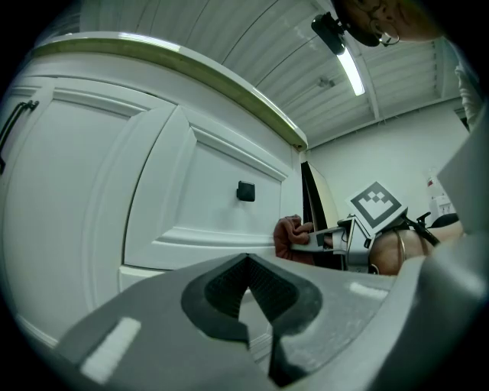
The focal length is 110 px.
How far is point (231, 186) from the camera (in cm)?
18.1
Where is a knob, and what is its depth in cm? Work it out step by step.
Pixel: (245, 191)
Endpoints: (245, 182), (245, 201)
Size in the image = 201 − 182 = 19 px
Real size ≈ 2.9 cm
Distance from the camera = focal length × real size ÷ size in the image = 110 × 2.9 ÷ 19 = 16.8 cm
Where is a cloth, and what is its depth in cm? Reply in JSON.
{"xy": [289, 238], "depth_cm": 17.9}
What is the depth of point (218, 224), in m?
0.16
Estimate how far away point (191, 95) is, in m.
0.15
